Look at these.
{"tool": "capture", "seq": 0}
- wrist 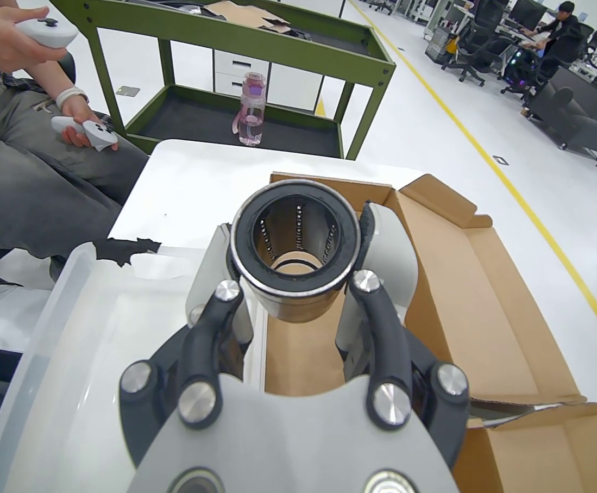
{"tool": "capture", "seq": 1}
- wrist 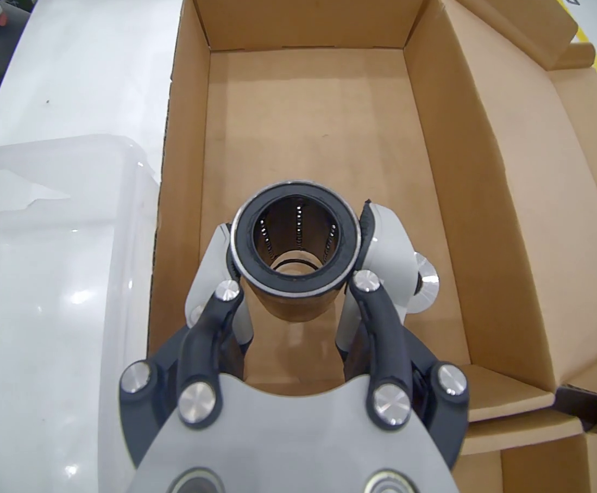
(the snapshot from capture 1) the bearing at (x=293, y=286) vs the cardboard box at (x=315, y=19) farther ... The cardboard box.
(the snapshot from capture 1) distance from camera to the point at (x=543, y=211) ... 6.3 inches.
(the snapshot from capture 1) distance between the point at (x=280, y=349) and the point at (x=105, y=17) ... 15.8 inches.
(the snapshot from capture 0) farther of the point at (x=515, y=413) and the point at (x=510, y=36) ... The point at (x=510, y=36).
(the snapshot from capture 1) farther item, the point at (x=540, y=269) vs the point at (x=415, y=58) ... The point at (x=415, y=58).
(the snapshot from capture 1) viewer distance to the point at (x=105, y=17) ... 10.4 inches.
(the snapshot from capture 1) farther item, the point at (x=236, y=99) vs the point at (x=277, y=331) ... The point at (x=236, y=99).
